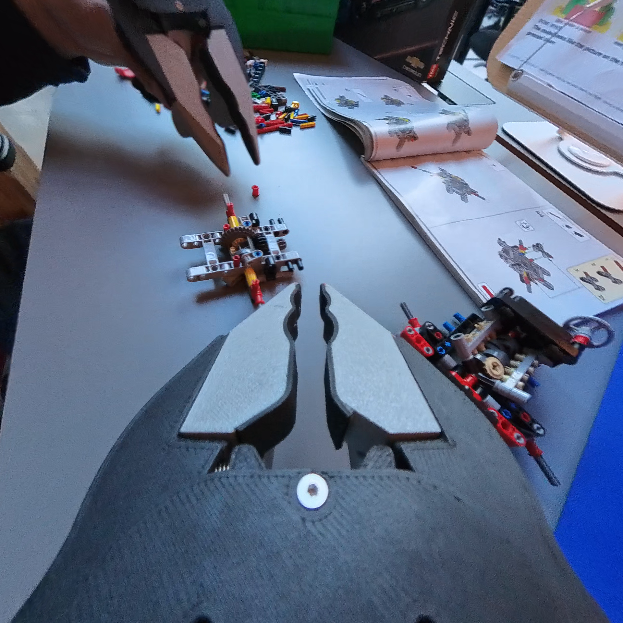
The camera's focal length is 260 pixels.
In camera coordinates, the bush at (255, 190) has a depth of 26.1 cm.
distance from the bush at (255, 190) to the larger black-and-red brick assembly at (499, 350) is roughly 24.7 cm
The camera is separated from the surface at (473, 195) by 30.5 cm.
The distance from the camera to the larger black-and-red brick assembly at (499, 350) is 16.7 cm.
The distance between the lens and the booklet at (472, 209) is 29.1 cm.
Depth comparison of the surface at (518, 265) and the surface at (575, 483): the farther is the surface at (518, 265).
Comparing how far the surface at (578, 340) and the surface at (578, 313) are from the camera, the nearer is the surface at (578, 340).
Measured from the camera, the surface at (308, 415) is 16.2 cm away.
